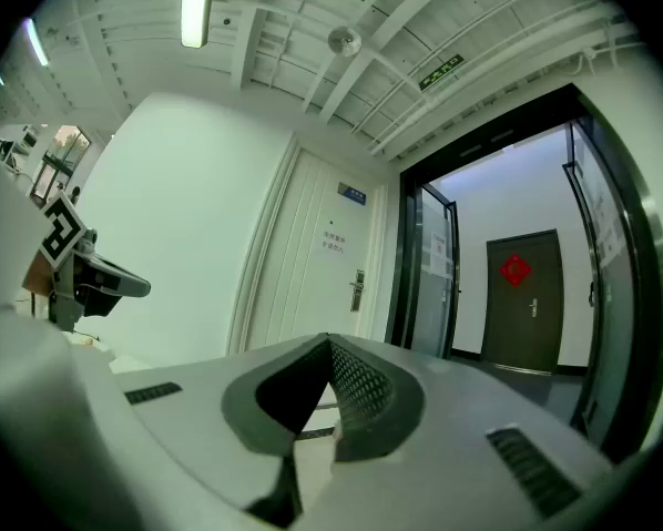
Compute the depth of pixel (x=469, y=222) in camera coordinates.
309.4 cm

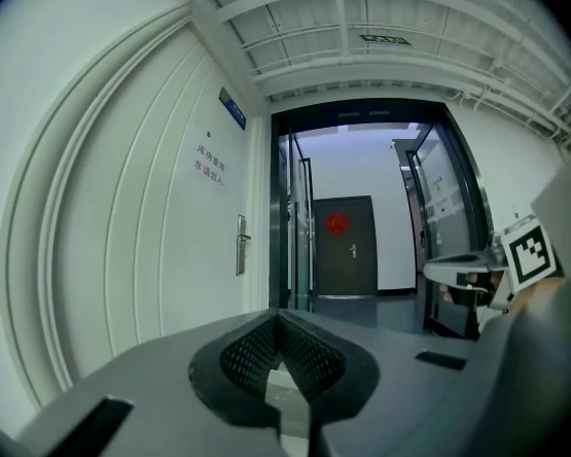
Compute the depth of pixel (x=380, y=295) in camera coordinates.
313.6 cm

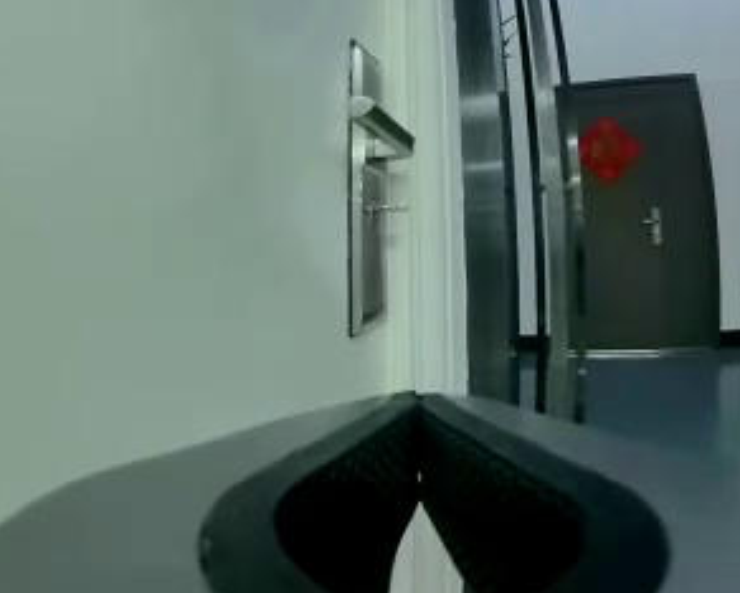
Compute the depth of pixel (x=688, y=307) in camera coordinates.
258.9 cm

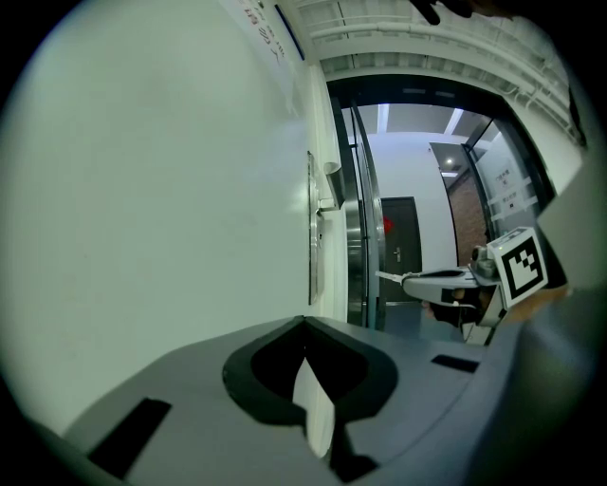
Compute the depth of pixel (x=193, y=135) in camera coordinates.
6.5 cm

